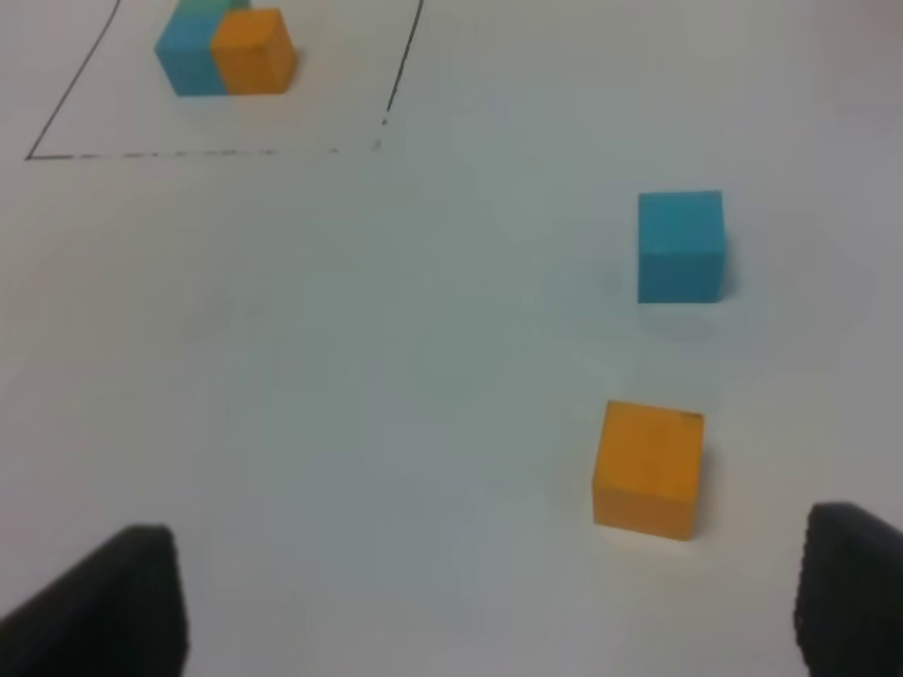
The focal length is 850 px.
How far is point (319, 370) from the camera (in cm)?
45.1
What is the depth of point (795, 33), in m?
0.56
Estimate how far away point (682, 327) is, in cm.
43.0
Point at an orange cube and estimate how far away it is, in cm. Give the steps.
Position in the image: (649, 468)
Opposite edges: (638, 532), (660, 408)
Size in the image = √((660 - 638)² + (532 - 408)²) = 126 px
Actual size ≈ 5.4 cm
Depth = focal length · actual size / size in the image = 850 · 5.4 / 126 = 36.4 cm
